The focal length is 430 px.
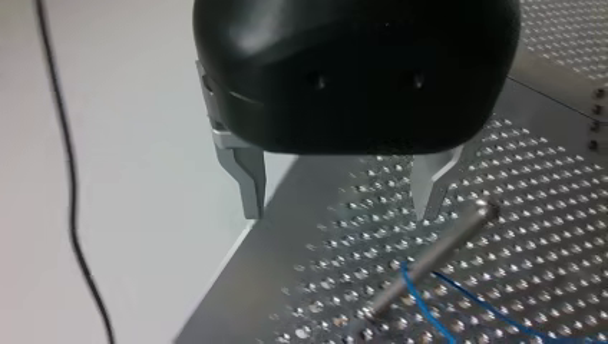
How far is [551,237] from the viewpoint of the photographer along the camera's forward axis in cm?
38.8

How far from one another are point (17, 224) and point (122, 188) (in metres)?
0.073

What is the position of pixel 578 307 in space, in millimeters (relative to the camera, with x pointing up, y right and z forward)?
(-99, 218, 353)

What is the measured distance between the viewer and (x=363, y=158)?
390 mm

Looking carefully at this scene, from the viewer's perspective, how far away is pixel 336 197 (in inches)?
14.32

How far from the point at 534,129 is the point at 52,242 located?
17.62 inches

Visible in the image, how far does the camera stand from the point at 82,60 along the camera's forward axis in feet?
1.300

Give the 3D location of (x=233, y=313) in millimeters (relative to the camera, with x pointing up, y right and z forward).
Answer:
(-87, -52, 298)

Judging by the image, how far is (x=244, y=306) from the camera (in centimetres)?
30.2

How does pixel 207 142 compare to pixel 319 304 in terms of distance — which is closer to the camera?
pixel 319 304

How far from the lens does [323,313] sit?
0.310m

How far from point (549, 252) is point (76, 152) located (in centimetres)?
40.2

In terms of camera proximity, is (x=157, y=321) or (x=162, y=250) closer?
(x=157, y=321)

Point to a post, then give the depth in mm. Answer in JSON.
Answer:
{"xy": [450, 238], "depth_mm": 213}

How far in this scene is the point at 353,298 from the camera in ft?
1.056

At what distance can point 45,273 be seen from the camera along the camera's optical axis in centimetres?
29.6

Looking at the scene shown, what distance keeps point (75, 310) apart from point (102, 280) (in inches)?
0.96

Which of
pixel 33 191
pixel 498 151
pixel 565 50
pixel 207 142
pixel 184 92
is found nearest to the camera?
pixel 33 191
